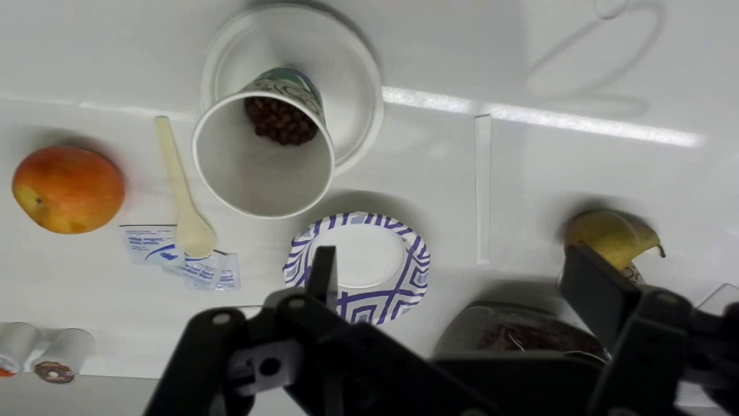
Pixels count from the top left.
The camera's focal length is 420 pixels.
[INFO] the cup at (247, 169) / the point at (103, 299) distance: 11.6 inches
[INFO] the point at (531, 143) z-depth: 15.5 inches
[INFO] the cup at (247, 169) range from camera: 12.6 inches
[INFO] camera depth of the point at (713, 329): 4.4 inches
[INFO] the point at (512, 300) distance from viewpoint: 20.1 inches
